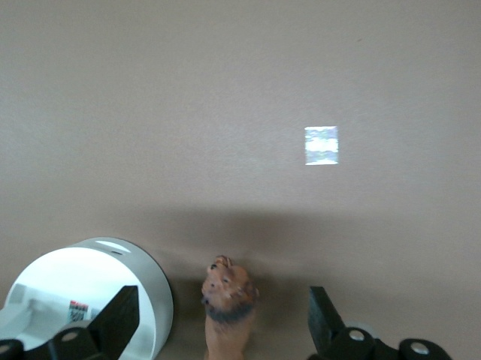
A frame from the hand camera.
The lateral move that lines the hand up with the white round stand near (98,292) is 0.095 metres left.
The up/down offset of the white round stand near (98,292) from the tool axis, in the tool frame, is 0.021 metres down.
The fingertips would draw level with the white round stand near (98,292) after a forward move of 0.044 metres.
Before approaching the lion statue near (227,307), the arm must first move 0.001 metres right and 0.009 metres down.
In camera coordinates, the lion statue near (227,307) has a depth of 0.166 metres.
